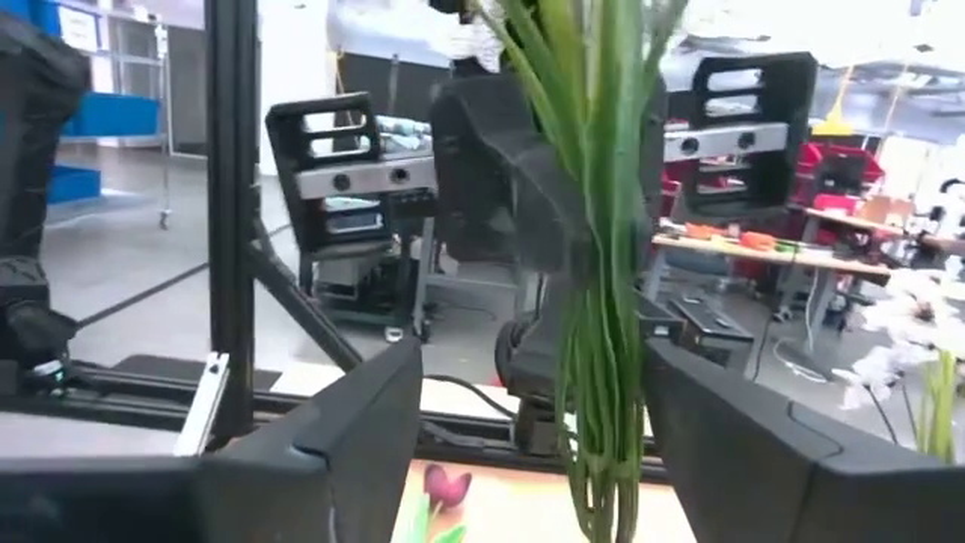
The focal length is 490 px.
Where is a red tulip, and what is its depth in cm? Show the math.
Position in the image: (447, 490)
Edge pixels: (424, 484), (464, 495)
Size in the image = √((464 - 424)² + (495 - 484)²) = 41 px
Actual size ≈ 4.3 cm
Distance from the camera = focal length · actual size / size in the image = 490 · 4.3 / 41 = 51.4 cm
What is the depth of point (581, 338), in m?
0.105
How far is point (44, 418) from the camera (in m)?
0.546
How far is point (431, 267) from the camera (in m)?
2.849
